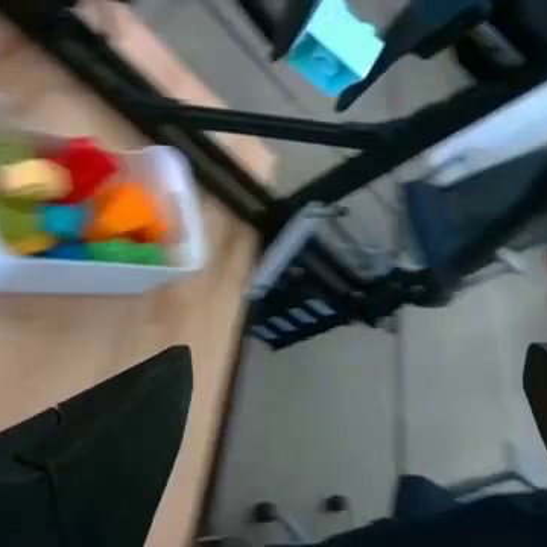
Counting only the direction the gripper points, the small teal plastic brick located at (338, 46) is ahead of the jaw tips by 13 centimeters.
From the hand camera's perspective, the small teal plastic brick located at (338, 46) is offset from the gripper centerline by 8 centimeters up.
